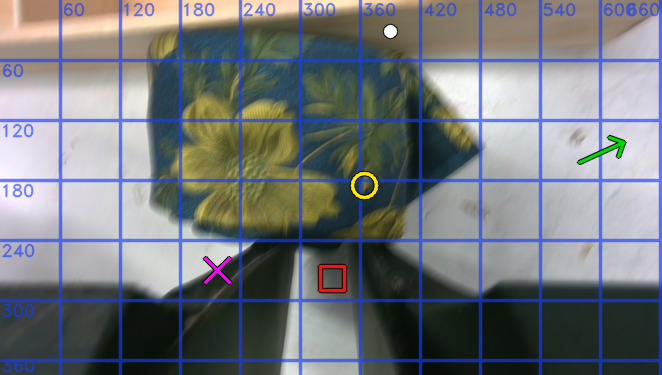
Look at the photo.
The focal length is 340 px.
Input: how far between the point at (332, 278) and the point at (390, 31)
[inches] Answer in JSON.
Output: {"result_in": 4}
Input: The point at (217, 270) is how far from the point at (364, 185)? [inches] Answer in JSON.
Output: {"result_in": 2}
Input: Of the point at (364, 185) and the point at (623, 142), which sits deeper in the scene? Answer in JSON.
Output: {"result": "point at (623, 142)"}
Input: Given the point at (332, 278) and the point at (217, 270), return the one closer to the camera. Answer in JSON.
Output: {"result": "point at (217, 270)"}
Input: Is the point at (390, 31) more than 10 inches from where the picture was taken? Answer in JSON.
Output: {"result": false}
